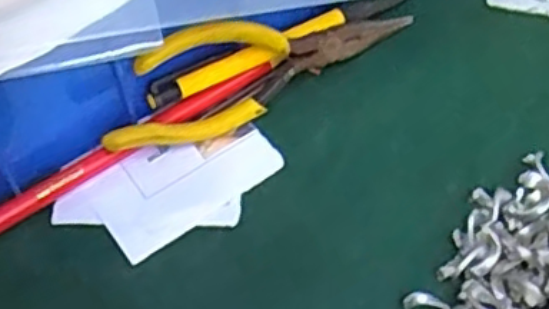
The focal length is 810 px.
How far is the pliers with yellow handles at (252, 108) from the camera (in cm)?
32.9
